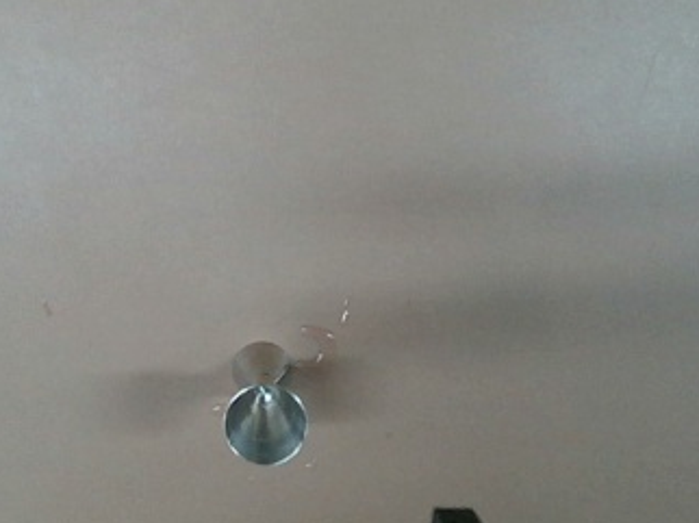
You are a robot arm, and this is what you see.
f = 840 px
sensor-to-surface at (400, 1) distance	57.1 cm
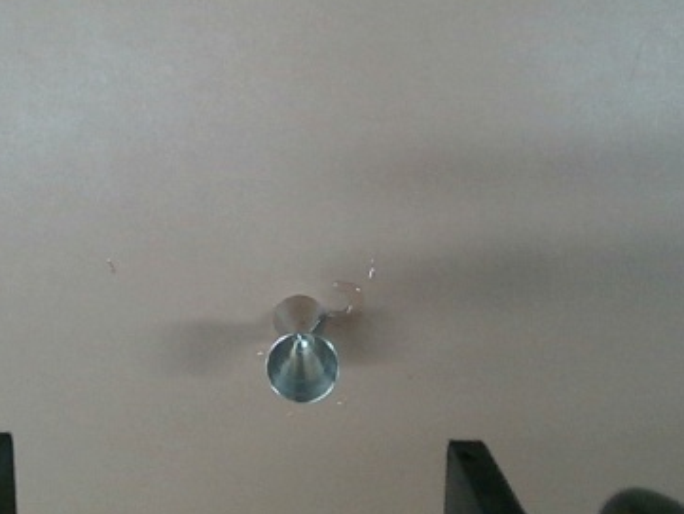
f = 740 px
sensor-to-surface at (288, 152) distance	57.5 cm
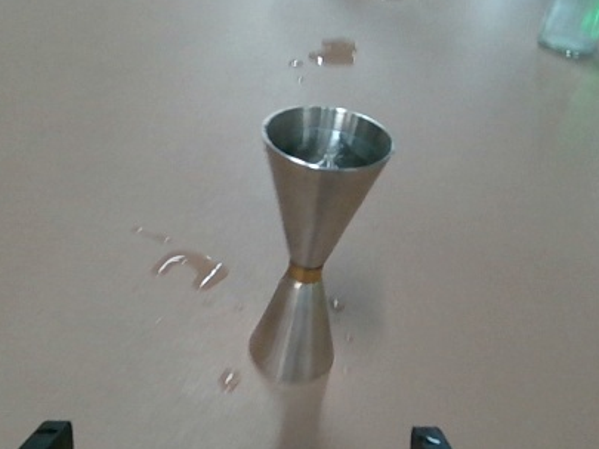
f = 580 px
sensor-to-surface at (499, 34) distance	76.4 cm
